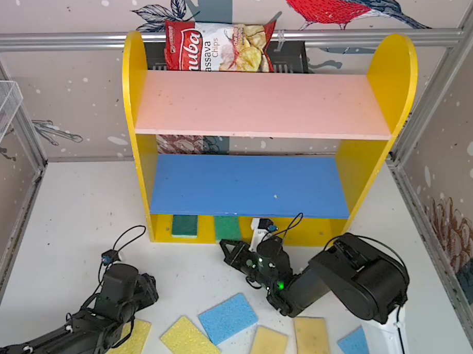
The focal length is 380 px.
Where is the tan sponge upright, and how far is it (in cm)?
(312, 349), 83.7 cm
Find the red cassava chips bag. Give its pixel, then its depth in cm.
(192, 46), 87.4 cm
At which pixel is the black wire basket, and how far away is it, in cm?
(284, 56), 92.8 cm
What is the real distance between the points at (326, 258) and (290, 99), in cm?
34.4
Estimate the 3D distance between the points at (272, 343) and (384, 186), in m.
0.643
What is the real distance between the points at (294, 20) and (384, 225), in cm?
61.0
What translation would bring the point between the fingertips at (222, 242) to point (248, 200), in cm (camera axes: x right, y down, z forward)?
6.3, -11.4, -5.6
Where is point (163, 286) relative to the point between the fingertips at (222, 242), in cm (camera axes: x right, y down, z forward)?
-15.0, 10.1, -5.8
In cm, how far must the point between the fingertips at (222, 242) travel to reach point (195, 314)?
20.0
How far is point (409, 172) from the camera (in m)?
1.252
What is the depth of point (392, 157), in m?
1.258
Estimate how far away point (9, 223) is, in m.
1.121
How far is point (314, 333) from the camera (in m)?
0.863
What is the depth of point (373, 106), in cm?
77.7
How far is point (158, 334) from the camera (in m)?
0.863
